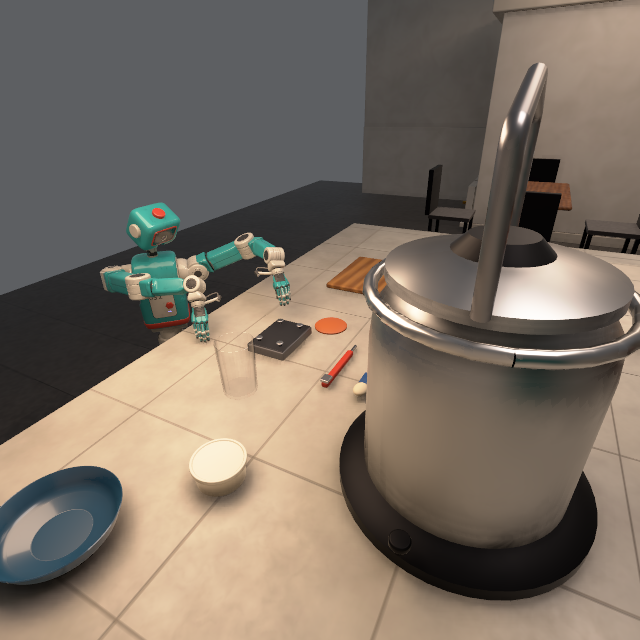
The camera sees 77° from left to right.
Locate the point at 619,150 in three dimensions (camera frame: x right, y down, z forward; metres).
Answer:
(3.182, -1.801, 4.284)

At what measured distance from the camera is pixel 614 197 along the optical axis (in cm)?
447.8

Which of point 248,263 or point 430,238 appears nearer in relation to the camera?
point 430,238

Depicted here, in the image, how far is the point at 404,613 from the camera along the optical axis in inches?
23.74

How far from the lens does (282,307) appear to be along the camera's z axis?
150.9 cm

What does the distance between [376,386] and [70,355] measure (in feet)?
9.675

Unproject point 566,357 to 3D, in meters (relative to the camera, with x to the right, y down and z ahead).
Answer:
(0.276, 0.042, 0.451)

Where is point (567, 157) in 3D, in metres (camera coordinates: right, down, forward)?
(2.772, -1.820, 4.516)

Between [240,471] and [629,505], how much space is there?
73.5 cm

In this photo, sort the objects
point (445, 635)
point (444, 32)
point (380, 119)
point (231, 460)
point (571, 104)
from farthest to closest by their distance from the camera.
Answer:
1. point (380, 119)
2. point (444, 32)
3. point (571, 104)
4. point (231, 460)
5. point (445, 635)

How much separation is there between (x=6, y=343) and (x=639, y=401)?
149.81 inches

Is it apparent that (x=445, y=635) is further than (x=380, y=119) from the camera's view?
No

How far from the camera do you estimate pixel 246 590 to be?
25.05 inches

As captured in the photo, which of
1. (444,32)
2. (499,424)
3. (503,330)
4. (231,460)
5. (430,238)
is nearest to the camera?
(503,330)

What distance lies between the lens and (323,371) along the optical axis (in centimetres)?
114.7

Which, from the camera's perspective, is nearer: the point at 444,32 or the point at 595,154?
the point at 595,154

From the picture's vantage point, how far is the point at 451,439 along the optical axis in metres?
0.557

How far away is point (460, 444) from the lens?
21.79 inches

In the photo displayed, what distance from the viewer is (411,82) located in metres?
6.592

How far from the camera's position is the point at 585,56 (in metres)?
4.088

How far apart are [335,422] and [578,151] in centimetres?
494.8

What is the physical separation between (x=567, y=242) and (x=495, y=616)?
5252 millimetres

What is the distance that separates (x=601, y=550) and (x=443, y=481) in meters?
0.338
